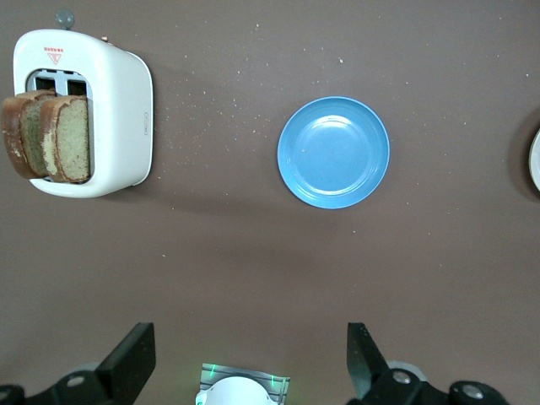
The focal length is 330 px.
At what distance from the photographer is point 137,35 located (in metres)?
0.56

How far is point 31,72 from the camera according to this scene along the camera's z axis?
0.42m

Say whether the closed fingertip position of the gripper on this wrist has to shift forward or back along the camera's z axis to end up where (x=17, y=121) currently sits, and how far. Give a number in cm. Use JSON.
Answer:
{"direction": "forward", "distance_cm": 20.6}

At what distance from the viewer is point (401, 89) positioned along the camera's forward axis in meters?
0.57

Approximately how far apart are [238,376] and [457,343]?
1.564 ft

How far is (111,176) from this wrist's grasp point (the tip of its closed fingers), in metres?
0.39

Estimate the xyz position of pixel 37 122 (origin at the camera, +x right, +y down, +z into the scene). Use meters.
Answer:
(-0.291, -0.103, 0.400)

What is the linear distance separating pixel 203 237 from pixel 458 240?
50.1cm

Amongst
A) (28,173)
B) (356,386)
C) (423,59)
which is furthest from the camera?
(423,59)

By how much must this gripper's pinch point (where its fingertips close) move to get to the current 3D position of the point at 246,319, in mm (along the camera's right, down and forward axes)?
(-45, 176, 523)

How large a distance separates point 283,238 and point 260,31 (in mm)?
374

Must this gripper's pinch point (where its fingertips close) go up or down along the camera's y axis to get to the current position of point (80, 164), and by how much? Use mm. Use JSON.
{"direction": "up", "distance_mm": 118}

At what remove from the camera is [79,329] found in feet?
2.30

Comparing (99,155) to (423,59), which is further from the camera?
(423,59)

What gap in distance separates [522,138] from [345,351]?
539mm

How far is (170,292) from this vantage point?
676 mm

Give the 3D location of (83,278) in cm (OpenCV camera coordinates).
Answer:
(-39.3, 14.9, 67.1)

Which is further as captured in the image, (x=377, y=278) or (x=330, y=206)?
(x=377, y=278)

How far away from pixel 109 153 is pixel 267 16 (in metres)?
0.34

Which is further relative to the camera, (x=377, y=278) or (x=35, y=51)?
(x=377, y=278)

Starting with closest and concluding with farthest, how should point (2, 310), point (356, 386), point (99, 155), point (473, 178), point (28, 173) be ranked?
point (356, 386) < point (28, 173) < point (99, 155) < point (473, 178) < point (2, 310)

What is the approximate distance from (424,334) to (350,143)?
1.438 feet

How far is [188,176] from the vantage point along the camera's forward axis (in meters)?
0.62

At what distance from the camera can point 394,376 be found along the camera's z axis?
0.342 ft

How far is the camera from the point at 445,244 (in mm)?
640

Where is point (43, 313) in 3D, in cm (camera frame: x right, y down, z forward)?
(-49.1, 23.0, 69.3)

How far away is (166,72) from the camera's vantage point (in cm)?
57.2
